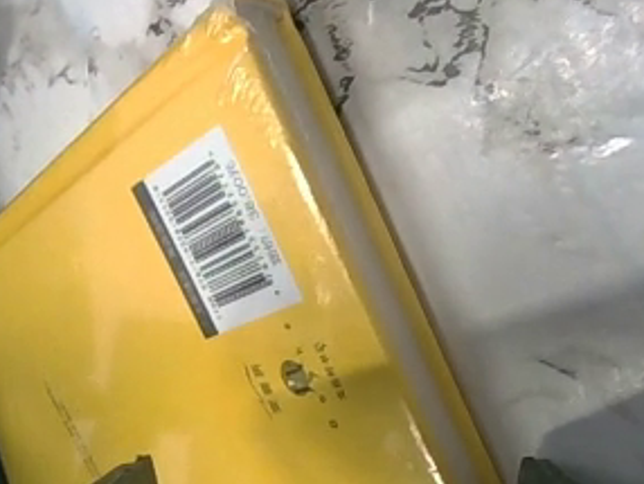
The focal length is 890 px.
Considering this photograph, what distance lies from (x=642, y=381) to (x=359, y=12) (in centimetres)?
7.1

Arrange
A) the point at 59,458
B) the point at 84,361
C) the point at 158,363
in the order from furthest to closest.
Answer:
the point at 59,458, the point at 84,361, the point at 158,363

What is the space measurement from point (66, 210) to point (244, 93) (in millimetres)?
73

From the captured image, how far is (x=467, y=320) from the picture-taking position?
146 mm

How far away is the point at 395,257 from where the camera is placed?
148mm

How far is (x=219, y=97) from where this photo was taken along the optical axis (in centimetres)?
14.9

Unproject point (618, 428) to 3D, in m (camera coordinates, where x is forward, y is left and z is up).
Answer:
(0.130, -0.045, -0.028)

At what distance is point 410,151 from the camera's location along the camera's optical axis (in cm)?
14.3

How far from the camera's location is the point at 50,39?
0.209 metres

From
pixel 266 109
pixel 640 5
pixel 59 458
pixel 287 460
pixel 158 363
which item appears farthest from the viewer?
pixel 59 458

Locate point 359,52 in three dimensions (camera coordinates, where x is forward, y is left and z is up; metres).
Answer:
(0.145, -0.006, 0.029)

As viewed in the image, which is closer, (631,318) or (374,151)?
(631,318)

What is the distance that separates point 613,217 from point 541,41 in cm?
2.5

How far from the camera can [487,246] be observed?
13.8 cm

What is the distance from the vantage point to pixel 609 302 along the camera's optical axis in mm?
125

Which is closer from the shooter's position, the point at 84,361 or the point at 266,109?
the point at 266,109

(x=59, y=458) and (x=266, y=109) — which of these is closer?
(x=266, y=109)

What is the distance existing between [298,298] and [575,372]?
0.048m

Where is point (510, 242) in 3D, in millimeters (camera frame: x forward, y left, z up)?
(134, -29, 0)

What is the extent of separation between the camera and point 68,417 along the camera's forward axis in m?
0.238

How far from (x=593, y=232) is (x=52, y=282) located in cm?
13.9

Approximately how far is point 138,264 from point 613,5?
0.109 meters

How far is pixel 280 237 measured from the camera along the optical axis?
14.9 cm
